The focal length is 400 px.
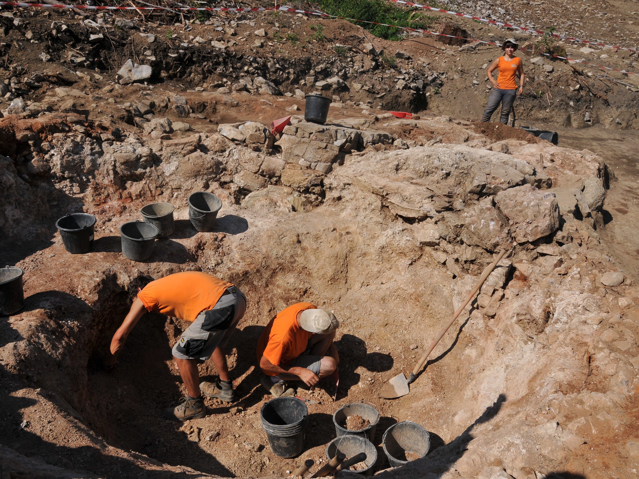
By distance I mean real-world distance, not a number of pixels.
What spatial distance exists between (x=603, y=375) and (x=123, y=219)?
15.8 ft

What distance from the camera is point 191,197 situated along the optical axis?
480 centimetres

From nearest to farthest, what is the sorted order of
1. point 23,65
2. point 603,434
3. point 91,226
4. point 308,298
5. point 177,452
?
point 603,434 < point 177,452 < point 91,226 < point 308,298 < point 23,65

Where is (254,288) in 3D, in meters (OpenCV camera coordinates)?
(-0.76, 0.58, 4.70)

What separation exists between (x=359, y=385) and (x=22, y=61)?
770 centimetres

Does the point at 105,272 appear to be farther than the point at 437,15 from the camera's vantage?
No

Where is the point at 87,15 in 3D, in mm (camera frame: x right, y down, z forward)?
(-4565, -4415, 7906)

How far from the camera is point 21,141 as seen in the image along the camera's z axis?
4.38m

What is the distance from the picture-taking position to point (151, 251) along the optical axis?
168 inches

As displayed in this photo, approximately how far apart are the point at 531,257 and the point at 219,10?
8.66m

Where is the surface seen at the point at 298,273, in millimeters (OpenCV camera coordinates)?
(-253, 418, 4898)

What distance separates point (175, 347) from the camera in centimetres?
345

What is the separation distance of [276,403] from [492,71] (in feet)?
20.9

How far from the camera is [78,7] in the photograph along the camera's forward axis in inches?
314

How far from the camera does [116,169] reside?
4.84 meters

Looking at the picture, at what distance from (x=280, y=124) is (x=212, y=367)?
133 inches

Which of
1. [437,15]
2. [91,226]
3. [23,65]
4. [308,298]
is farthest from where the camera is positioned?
[437,15]

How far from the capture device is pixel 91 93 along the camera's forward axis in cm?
659

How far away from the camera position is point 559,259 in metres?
4.01

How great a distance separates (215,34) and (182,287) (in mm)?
7165

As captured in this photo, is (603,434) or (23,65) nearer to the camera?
(603,434)

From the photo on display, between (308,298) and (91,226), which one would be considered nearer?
(91,226)

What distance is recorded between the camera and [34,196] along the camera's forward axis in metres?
4.36
